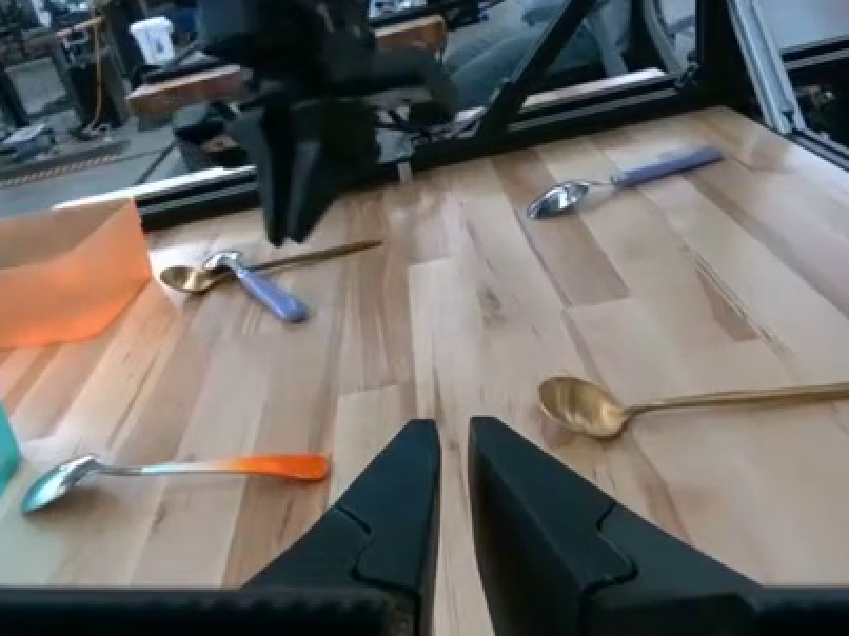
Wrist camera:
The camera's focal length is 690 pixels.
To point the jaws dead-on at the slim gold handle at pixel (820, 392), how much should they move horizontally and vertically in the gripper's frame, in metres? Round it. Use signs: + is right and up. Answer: [0.18, -0.07]
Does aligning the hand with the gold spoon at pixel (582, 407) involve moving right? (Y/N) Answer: Y
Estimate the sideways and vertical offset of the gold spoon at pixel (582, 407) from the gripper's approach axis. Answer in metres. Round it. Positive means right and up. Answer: [0.07, -0.08]
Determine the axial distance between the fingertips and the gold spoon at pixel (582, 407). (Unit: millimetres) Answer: 186
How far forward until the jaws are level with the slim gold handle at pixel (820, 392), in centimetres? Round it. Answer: 18
